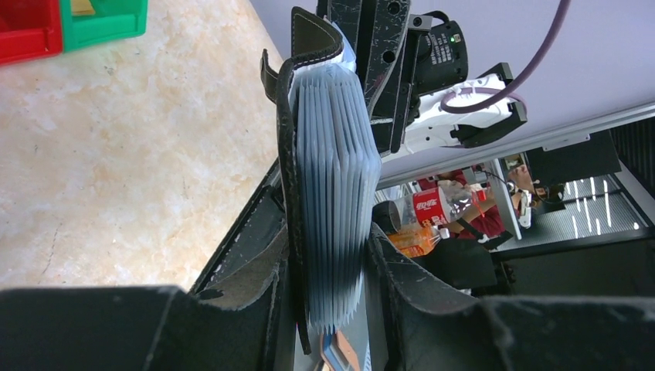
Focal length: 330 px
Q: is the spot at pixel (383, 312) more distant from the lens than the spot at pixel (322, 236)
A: no
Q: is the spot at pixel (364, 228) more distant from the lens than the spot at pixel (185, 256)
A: no
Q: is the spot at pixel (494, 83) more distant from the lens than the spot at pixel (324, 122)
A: yes
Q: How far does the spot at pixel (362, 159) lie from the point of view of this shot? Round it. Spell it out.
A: four inches
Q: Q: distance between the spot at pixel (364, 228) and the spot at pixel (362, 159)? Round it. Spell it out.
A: one inch
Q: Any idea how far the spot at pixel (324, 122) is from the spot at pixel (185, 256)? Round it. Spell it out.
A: sixteen inches
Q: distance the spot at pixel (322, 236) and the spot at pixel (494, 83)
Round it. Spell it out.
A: seventeen inches
